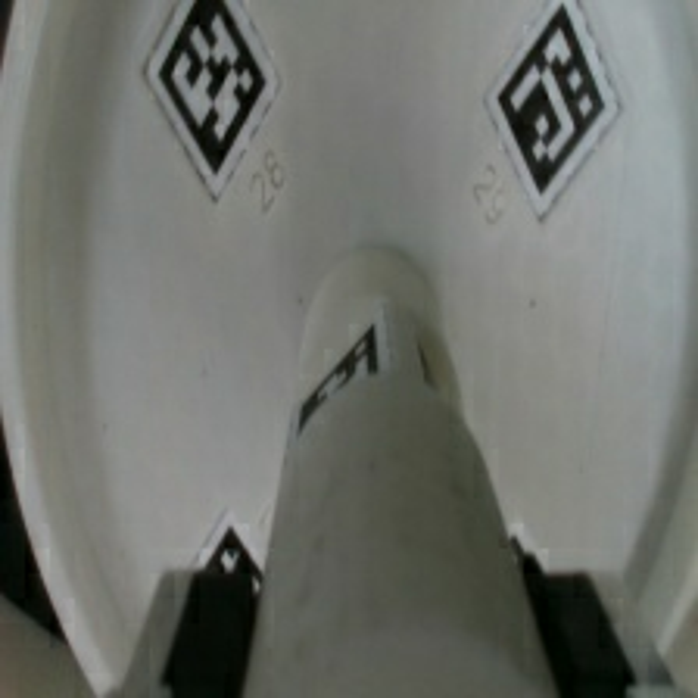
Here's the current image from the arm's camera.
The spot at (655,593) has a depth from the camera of 15cm.
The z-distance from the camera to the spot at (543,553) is 15cm.
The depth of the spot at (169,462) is 15cm.
